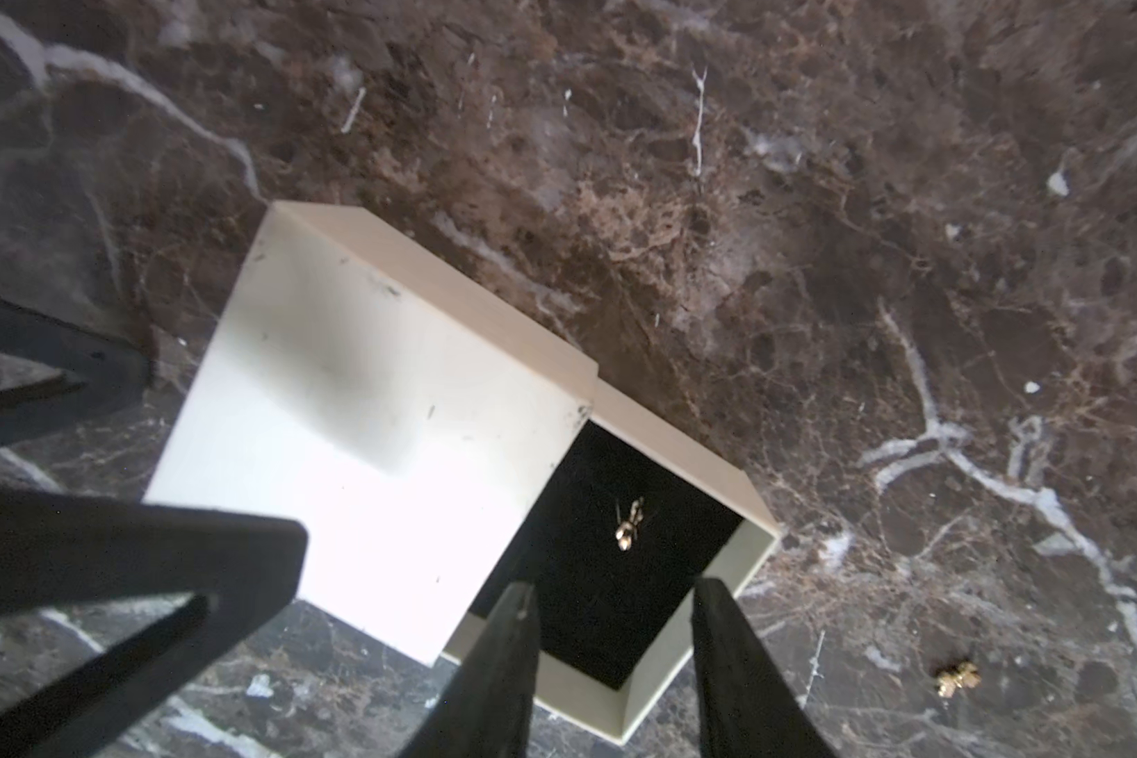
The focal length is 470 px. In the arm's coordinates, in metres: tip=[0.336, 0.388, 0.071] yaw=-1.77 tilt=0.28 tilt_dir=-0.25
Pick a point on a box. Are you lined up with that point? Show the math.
Box: pixel (391, 415)
Going straight down, the gripper lands at: (615, 476)
Offset right in the image ≈ -0.050 m
Offset up in the image ≈ 0.033 m
Image right, in the arm's axes = (cos(yaw), sin(yaw)) = (cos(-1.77), sin(-1.77)) = (-0.198, -0.980)
Image up, in the arm's axes = (-sin(yaw), cos(yaw)) = (0.980, -0.198)
Move = offset right * image right + offset up * image up = -0.050 * (-0.198, -0.980) + 0.033 * (0.980, -0.198) = (0.042, 0.042) m
Goal = tip + move = (0.336, 0.388) + (0.042, 0.042) = (0.378, 0.430) m
Length of the move = sqrt(0.042^2 + 0.042^2) = 0.059 m
Lined up (within 0.02 m)? 0.059 >= 0.02, so no
